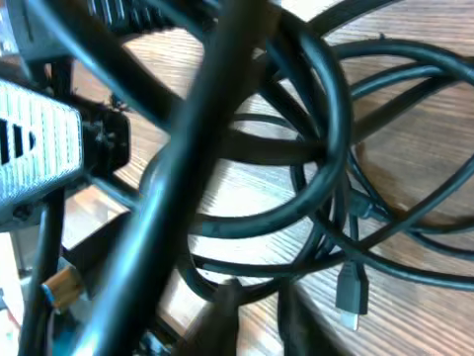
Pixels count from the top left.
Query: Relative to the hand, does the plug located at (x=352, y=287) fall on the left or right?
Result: right
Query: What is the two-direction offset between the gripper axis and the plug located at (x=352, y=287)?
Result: right 55 mm, then down 72 mm
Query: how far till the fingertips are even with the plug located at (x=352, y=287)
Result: around 79 mm
